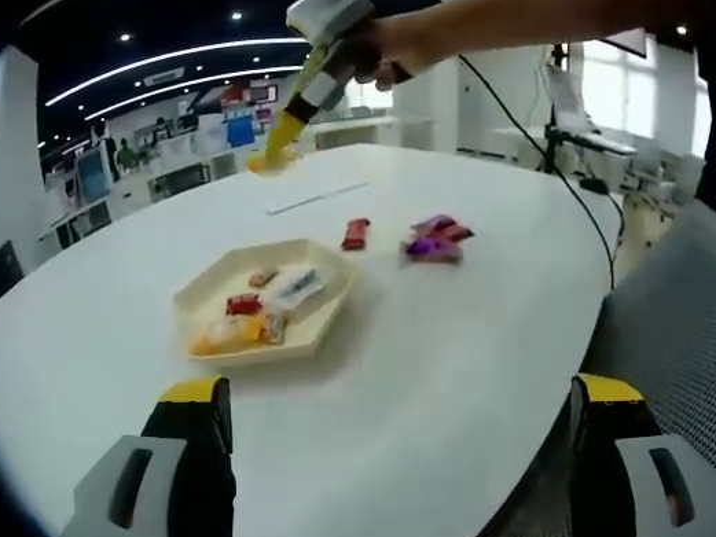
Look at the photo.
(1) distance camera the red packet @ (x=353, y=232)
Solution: 0.44 metres
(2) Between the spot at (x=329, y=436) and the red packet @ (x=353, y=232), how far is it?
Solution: 0.31 metres
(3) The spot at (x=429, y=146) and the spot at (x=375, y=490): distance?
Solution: 4.48 metres
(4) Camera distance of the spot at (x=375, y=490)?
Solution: 0.15 metres
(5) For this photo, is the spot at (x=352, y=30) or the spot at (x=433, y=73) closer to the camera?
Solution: the spot at (x=352, y=30)
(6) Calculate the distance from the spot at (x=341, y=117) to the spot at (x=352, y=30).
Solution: 4.87 metres
